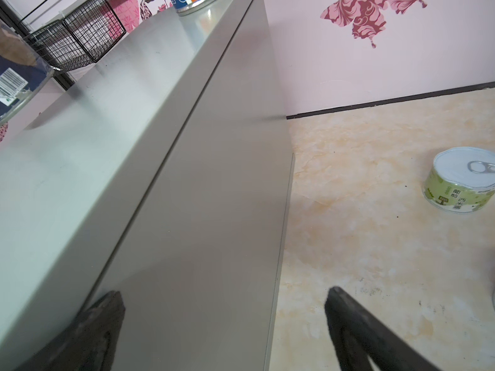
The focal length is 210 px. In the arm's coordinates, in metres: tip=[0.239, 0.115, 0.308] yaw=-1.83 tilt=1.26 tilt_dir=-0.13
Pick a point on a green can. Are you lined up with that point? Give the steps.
Green can: at (469, 172)
Where the gripper would land if lowered vertically: (301, 365)
Gap right in the picture ≈ 0.289 m
Gap up in the picture ≈ 0.184 m
Picture right, in the arm's axes = (cos(yaw), sin(yaw)) = (cos(-1.83), sin(-1.83)) = (-0.256, -0.967)
Picture up, in the arm's axes = (-sin(yaw), cos(yaw)) = (0.967, -0.256)
Move = gap right × picture right + gap up × picture up = 0.289 × (-0.256, -0.967) + 0.184 × (0.967, -0.256) = (0.104, -0.327) m
Goal = tip + move = (0.239, 0.115) + (0.104, -0.327) = (0.343, -0.212) m
Distance to move = √(0.104² + (-0.327)²) = 0.343 m
Lined up (within 0.02 m)? 0.343 ≥ 0.02, so no
